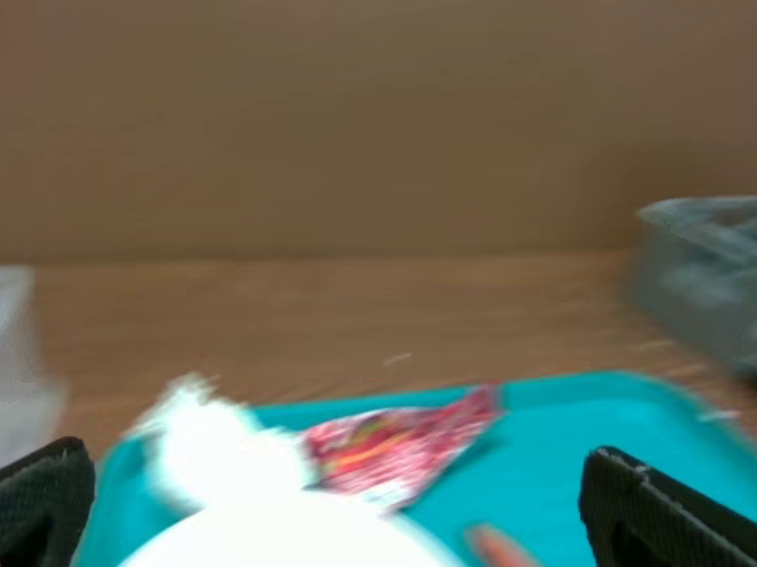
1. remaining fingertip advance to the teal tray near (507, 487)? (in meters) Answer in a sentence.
Ignoring sideways offset, the teal tray near (507, 487) is ahead of the fingertips along the gripper's axis by 0.16m.
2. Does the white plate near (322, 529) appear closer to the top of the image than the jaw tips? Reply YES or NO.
NO.
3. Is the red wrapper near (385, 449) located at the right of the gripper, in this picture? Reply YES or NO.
YES
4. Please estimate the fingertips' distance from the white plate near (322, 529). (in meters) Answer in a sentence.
The white plate near (322, 529) lies roughly 0.20m from the fingertips.
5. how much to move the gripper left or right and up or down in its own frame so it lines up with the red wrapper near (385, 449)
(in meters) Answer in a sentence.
The sideways and vertical offset from the gripper's axis to the red wrapper near (385, 449) is 0.03m right and 0.16m down.
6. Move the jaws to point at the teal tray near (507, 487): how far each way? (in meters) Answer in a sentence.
For the TCP to aim directly at the teal tray near (507, 487), the required in-plane correction is 0.10m right and 0.18m down.
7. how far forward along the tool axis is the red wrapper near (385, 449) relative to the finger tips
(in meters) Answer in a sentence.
Measured along the approach axis, the fingertips are short of the red wrapper near (385, 449) by 0.17m.
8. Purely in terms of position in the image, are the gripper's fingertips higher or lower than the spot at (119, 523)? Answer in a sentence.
The gripper's fingertips are higher in the image.
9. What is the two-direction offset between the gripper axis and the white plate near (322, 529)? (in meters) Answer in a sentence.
The in-plane displacement from the gripper axis to the white plate near (322, 529) amounts to 0.01m left and 0.16m down.
